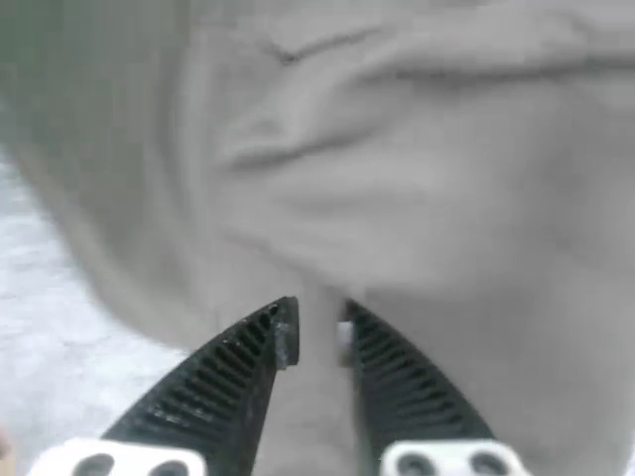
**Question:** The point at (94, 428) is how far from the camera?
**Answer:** I'd say 19.0 cm.

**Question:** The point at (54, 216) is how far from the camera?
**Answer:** I'd say 14.5 cm.

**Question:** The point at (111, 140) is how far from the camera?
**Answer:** I'd say 13.3 cm.

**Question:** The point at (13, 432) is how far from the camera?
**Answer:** I'd say 19.2 cm.

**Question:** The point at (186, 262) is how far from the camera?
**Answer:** I'd say 15.3 cm.

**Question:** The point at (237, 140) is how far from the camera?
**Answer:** I'd say 13.3 cm.

